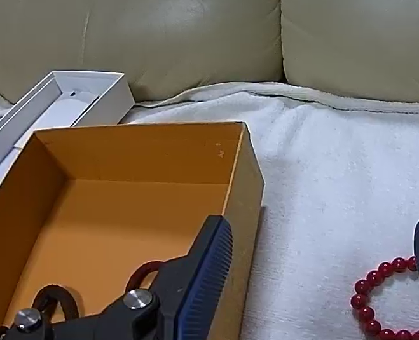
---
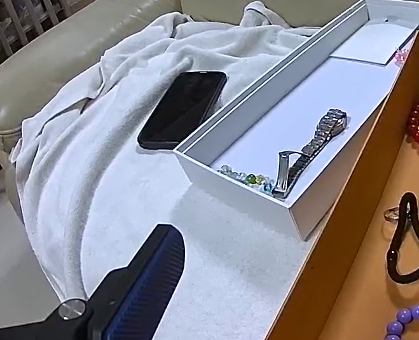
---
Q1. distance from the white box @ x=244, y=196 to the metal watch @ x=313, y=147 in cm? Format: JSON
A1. {"value_cm": 8.3}

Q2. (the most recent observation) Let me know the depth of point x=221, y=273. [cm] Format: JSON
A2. {"value_cm": 29.7}

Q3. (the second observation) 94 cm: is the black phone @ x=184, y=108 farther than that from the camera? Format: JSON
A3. {"value": false}

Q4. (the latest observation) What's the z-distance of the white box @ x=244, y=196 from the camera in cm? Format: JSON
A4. {"value_cm": 29.6}

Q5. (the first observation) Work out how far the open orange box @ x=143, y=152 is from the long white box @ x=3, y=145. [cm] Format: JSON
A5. {"value_cm": 24.2}

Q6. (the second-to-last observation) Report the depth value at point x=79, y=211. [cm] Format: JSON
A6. {"value_cm": 32.8}

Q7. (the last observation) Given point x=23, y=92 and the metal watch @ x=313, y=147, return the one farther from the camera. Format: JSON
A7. {"value": "point x=23, y=92"}

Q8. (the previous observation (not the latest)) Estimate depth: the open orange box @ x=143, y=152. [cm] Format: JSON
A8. {"value_cm": 30.1}

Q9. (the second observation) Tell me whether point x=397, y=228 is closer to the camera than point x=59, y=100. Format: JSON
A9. {"value": true}

